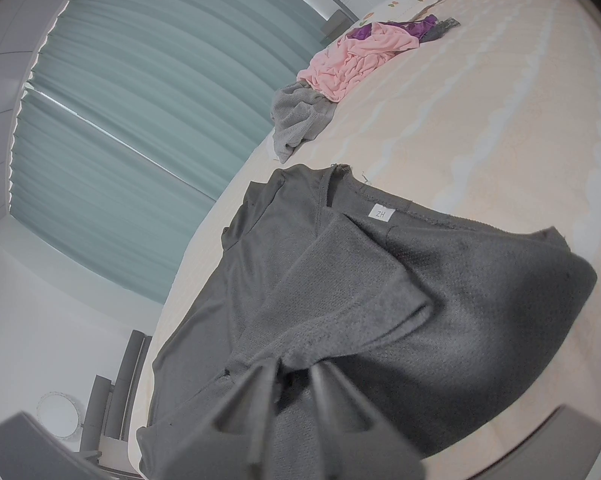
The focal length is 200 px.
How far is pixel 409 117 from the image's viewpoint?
165 mm

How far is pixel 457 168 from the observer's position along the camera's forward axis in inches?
4.05

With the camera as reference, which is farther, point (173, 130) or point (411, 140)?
point (173, 130)

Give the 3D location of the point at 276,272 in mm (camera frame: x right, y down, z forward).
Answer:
(-23, 31, 186)

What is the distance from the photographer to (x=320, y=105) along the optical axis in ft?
1.202

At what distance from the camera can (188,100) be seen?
1.170 metres

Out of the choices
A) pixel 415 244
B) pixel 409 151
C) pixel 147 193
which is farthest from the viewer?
pixel 147 193

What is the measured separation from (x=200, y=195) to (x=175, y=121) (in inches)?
25.70

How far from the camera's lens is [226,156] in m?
1.465

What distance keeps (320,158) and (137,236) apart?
2.191 m

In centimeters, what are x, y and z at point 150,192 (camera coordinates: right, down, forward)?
(-133.2, -45.9, 145.6)

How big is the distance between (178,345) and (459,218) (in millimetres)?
457

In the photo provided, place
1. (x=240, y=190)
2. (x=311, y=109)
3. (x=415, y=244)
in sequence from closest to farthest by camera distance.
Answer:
(x=415, y=244) < (x=311, y=109) < (x=240, y=190)

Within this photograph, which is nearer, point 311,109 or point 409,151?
point 409,151

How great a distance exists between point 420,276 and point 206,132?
1.706 m

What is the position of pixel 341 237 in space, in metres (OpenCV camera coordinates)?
(0.023, -0.002, 0.111)

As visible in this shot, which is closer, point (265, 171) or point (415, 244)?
point (415, 244)

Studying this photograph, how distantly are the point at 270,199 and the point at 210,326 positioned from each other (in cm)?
20.9

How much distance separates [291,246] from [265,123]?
5.067 ft

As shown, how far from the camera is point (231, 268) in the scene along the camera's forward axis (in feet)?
0.939

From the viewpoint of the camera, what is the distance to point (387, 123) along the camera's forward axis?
0.188m

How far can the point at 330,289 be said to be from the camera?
0.099 metres

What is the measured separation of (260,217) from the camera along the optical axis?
0.301m
